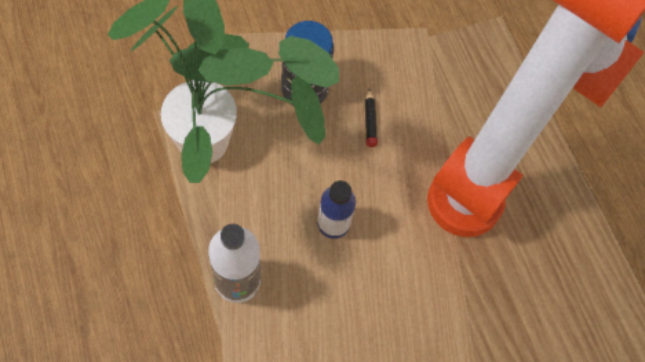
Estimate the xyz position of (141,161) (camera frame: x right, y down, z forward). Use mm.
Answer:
(-436, -46, 2002)

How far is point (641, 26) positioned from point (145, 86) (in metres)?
1.312

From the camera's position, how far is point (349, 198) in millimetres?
1138

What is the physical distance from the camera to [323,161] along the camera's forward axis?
1.291 metres

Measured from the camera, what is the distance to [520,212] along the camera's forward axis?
1.280 metres

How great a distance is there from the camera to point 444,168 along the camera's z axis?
3.828 feet

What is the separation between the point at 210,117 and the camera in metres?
1.199

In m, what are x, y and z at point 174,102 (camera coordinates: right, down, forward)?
(-0.215, -0.114, 1.205)

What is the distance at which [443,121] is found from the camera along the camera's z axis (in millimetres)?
1332

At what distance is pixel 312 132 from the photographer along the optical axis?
1032 mm

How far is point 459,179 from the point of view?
116.1 centimetres

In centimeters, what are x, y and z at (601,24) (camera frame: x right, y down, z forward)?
(29.0, -16.4, 87.6)

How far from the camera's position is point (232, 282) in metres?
1.102
